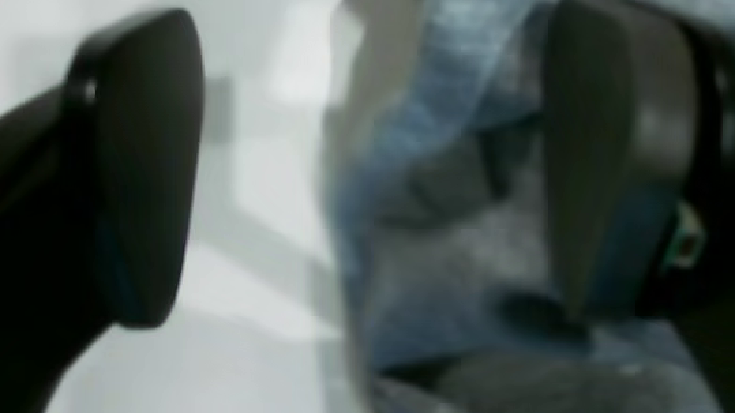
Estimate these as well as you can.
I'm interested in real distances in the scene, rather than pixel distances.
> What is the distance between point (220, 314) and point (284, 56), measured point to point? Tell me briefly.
Looks like 63 mm.
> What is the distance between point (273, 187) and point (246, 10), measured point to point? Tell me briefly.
Looks like 42 mm.
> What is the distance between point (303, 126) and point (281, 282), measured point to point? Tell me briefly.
Looks like 38 mm.
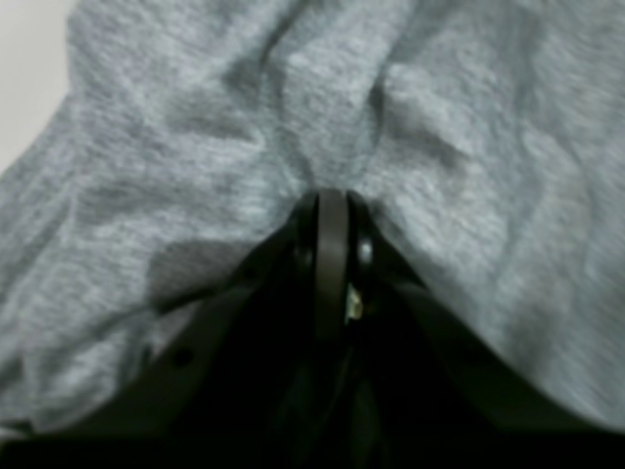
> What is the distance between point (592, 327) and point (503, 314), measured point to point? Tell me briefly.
Looks like 44 mm.
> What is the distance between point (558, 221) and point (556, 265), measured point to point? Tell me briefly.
Looks like 17 mm.
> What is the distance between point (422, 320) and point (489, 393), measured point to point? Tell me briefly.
Looks like 18 mm.
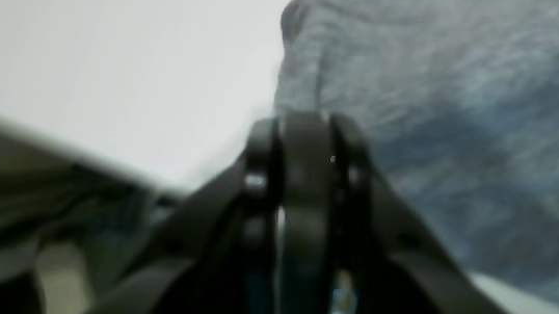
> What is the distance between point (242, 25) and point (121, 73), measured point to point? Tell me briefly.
Looks like 63 mm.
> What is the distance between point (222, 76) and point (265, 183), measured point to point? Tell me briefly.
Looks like 153 mm.
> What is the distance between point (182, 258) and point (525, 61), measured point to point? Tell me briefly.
Looks like 155 mm.
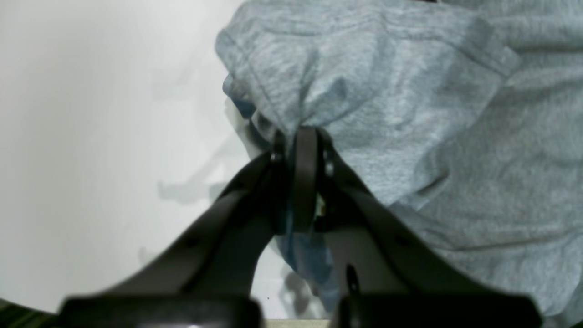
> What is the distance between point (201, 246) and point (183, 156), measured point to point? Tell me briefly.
Looks like 179 mm.
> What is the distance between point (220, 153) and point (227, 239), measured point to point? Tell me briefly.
Looks like 163 mm.
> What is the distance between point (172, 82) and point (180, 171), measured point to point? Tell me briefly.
Looks like 80 mm.
